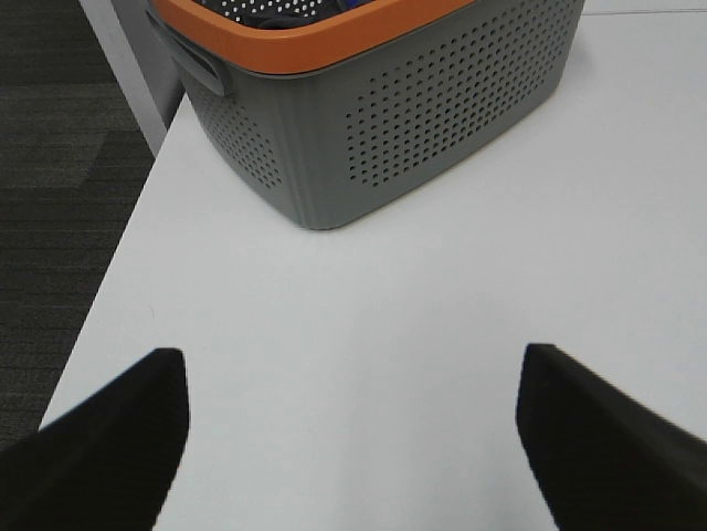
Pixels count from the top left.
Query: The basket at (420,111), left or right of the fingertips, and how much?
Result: 58mm right, approximately.
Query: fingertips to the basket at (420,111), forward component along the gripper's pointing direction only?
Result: 326mm forward.
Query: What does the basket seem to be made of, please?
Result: It seems to be made of plastic.
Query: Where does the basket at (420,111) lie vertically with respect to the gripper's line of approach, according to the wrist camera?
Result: Offset is 17mm up.
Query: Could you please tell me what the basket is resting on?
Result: On a white tabletop
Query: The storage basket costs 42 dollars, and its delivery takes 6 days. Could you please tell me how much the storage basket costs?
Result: 42 dollars
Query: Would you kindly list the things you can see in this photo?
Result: I can see a grey basket with an orange rim holding some dark items, a white tabletop, a dark striped floor and two black gripper fingers.
